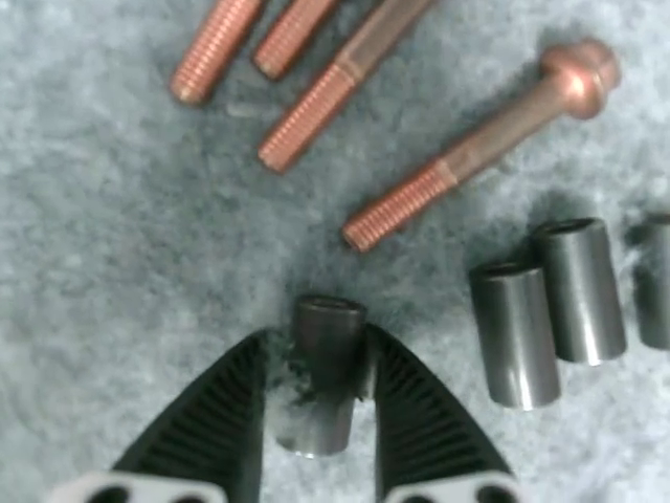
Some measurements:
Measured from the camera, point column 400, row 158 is 10.4 cm away.
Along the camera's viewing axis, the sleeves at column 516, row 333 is 10.8 cm out.
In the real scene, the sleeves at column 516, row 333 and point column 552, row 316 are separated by 1.1 cm, point to point.
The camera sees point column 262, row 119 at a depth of 10.0 cm.
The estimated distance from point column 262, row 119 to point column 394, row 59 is 3.1 cm.
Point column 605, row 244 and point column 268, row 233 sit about 7.6 cm from each other.
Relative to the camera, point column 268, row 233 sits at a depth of 10.3 cm.
